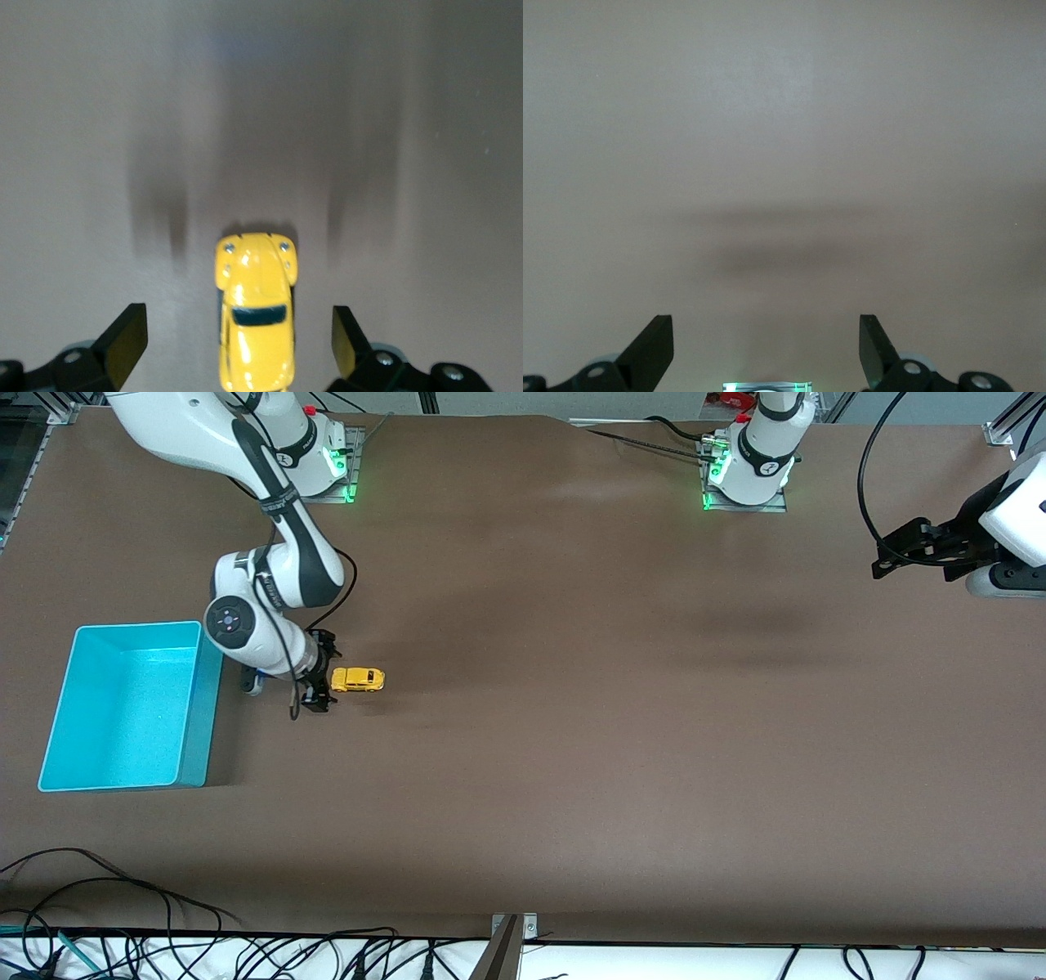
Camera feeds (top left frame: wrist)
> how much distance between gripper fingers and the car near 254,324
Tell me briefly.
The gap from the gripper tips to the car near 254,324 is around 12mm.
